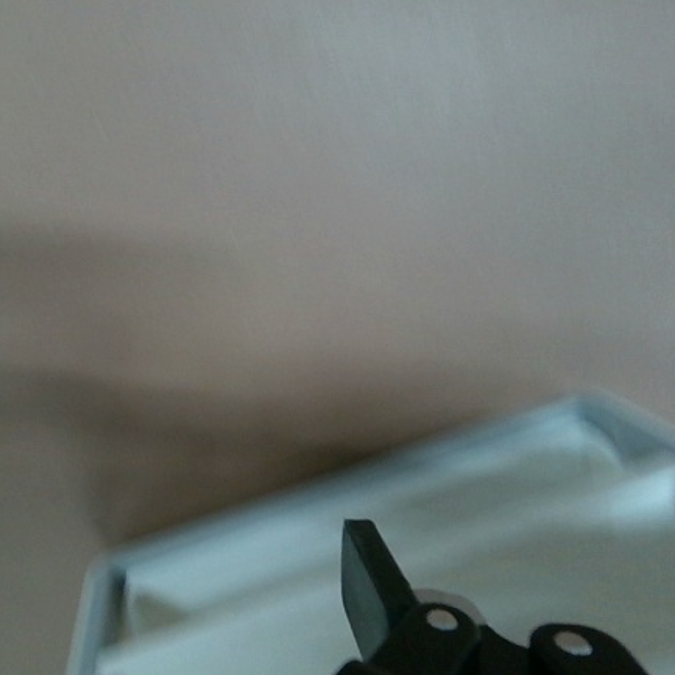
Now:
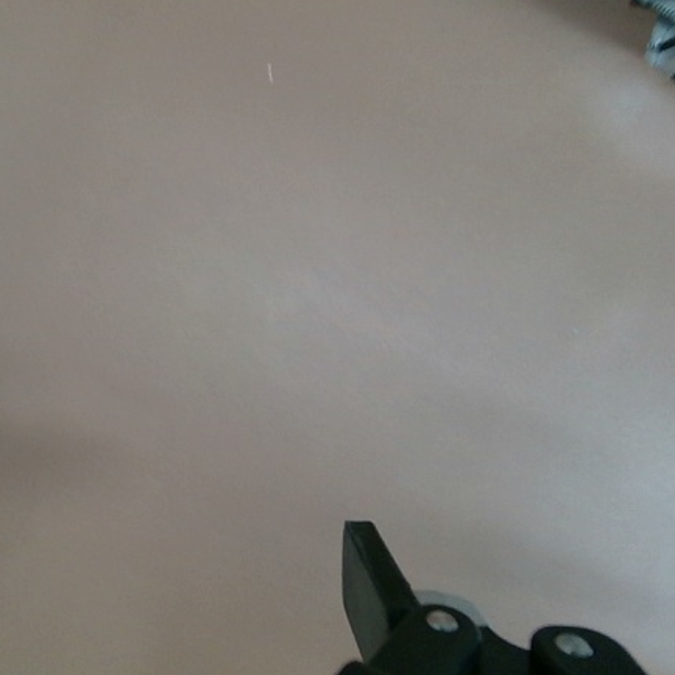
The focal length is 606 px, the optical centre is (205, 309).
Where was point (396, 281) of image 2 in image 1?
out of view
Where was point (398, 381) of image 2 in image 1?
out of view
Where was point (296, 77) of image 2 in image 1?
out of view
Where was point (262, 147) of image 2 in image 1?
out of view
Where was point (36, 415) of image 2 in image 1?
out of view
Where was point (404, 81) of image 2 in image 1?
out of view
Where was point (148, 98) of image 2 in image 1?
out of view
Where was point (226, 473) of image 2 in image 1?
[102, 24]
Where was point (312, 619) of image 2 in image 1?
[294, 254]
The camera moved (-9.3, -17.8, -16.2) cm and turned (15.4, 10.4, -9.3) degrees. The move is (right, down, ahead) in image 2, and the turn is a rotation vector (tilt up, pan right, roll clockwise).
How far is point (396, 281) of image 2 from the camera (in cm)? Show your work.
Same point in image 1: out of view, so can't triangulate
Estimated depth: about 45.4 cm
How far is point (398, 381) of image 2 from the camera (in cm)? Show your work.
Same point in image 1: out of view, so can't triangulate
Estimated depth: about 45.7 cm
